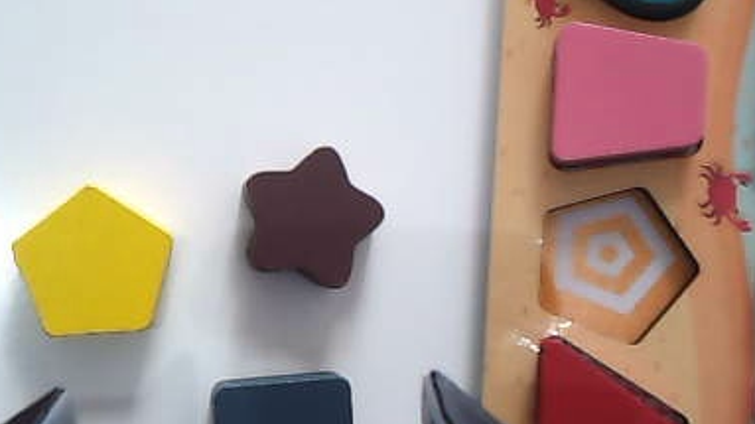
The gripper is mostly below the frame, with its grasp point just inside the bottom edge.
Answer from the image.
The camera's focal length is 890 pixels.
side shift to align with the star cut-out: 12 millimetres right
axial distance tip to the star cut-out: 81 millimetres
